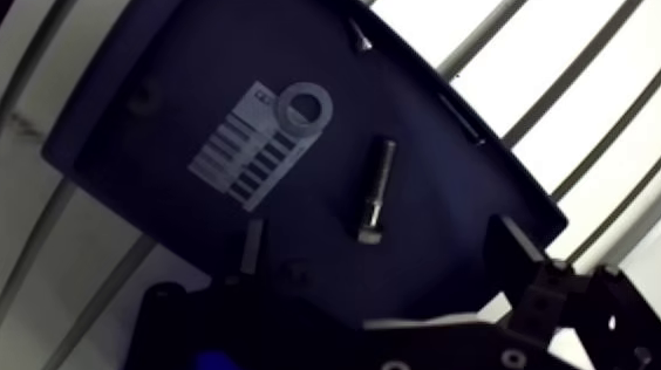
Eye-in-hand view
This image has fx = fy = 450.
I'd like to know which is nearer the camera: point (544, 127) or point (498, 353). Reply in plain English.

Point (498, 353) is closest.

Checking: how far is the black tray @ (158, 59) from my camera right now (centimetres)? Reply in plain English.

Roughly 16.9 centimeters from the viewpoint.

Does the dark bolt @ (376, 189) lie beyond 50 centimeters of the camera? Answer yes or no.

no

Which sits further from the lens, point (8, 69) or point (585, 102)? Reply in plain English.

Probably point (585, 102).

